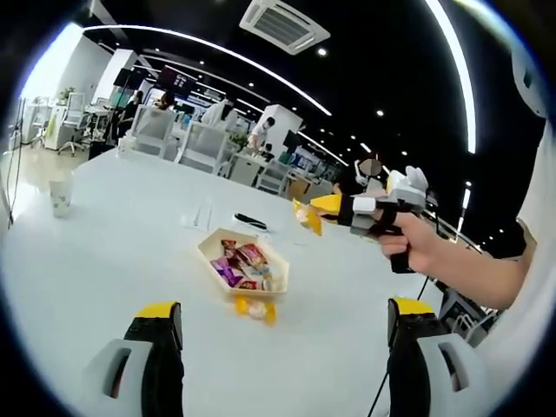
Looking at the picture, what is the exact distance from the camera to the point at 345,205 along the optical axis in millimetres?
250

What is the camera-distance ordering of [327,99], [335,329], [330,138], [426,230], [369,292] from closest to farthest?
[426,230]
[335,329]
[369,292]
[327,99]
[330,138]

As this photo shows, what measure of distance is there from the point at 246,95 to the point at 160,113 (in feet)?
15.379

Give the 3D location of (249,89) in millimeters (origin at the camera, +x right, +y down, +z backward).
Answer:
(-970, -3861, -4564)

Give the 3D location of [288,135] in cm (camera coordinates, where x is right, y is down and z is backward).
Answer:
(15.5, -176.0, -368.4)

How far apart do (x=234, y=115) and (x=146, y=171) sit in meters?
1.830

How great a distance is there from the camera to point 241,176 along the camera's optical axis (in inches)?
113.78

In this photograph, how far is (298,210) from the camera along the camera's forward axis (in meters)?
0.289

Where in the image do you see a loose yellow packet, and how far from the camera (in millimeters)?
(254,307), 288 millimeters

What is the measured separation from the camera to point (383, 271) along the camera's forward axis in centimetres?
84.1

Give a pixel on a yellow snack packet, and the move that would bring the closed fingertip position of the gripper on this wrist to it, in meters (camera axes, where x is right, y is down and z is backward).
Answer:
[306,215], offset (0.039, -0.052, -0.145)

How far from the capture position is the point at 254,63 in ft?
8.795

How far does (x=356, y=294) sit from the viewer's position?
0.512 m

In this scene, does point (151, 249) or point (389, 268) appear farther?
point (389, 268)

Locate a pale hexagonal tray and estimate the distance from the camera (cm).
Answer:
(208,246), 37.5 cm

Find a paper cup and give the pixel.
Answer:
[59, 196]

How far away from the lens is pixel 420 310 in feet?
0.241

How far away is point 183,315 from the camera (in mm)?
215

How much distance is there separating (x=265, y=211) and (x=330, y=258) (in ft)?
1.158

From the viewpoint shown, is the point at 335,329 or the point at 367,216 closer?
the point at 367,216

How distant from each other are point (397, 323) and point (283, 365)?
226mm
